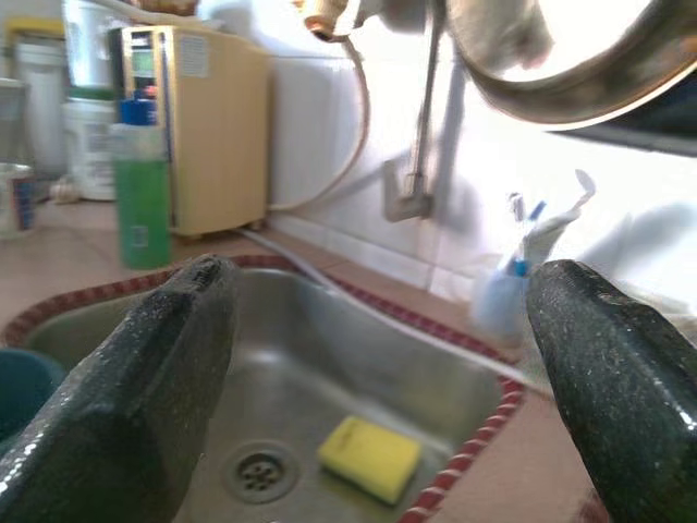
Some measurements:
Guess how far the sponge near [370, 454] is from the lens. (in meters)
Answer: It's about 0.471 m away.
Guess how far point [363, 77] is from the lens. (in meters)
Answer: It's about 0.444 m away.
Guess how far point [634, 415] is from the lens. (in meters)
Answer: It's about 0.064 m away.
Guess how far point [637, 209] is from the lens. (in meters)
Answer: It's about 0.401 m away.
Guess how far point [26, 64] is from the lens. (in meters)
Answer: It's about 0.873 m away.
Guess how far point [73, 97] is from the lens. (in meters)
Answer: It's about 0.767 m away.
